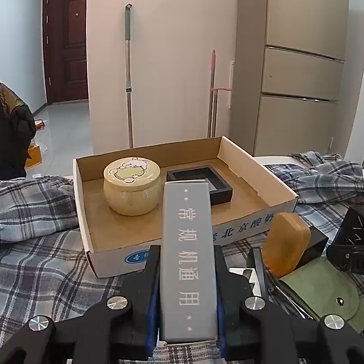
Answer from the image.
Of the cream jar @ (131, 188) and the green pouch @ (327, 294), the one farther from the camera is the cream jar.
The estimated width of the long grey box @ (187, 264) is nineteen millimetres.
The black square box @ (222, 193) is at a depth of three hundred thirty-five millimetres.
